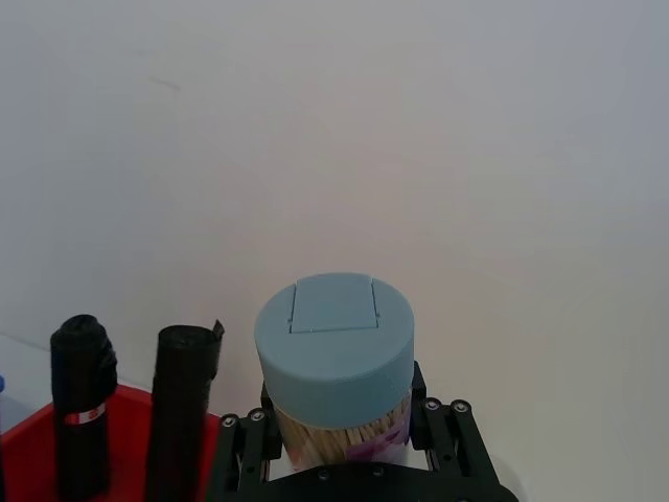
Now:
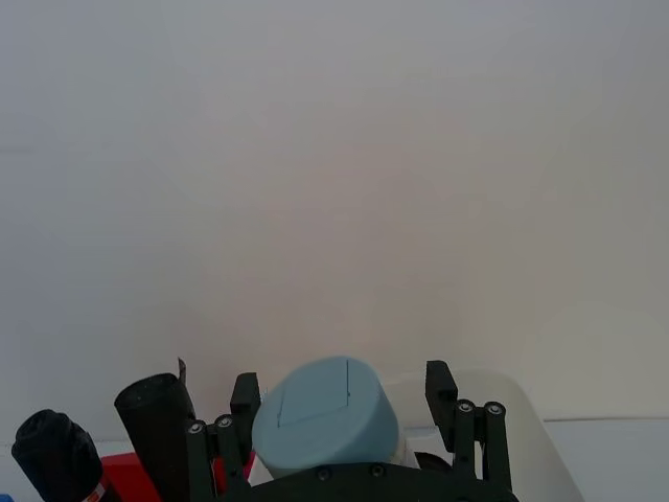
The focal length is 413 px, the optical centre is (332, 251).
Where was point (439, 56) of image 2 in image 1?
[557, 168]
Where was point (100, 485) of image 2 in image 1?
[103, 405]
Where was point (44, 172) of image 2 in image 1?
[169, 109]
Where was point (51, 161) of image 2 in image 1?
[181, 103]
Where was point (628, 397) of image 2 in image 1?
out of view
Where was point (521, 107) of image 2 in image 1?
[606, 237]
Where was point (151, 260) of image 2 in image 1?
[222, 224]
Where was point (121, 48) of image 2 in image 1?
[295, 42]
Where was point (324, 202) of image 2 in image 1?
[402, 242]
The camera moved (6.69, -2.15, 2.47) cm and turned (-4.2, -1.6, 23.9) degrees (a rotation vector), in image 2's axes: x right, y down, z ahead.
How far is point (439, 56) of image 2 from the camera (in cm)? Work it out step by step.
Same point in image 1: (557, 168)
Lens distortion: small
Corrected for the turn = (557, 168) rotated by (4.2, 1.6, -23.9) degrees = (516, 45)
Shift in x = 516 - 439 = 77 px
Pixels from centre = 516 - 332 = 184 px
Depth = (focal length · move right - pixels from centre · move ahead) / shift = (413 · 6.69 - 184 · 2.47) / 77 = (2762.97 - 454.48) / 77 = 2308.49 / 77 = 30.0 cm
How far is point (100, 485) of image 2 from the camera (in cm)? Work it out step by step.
Same point in image 1: (103, 405)
Lens distortion: small
Corrected for the turn = (103, 405) rotated by (4.2, 1.6, -23.9) degrees = (196, 443)
Shift in x = 196 - 100 = 96 px
Pixels from centre = 196 - 332 = -136 px
Depth = (focal length · move right - pixels from centre · move ahead) / shift = (413 · 6.69 - (-136) · 2.47) / 96 = (2762.97 - (-335.92)) / 96 = 3098.89 / 96 = 32.3 cm
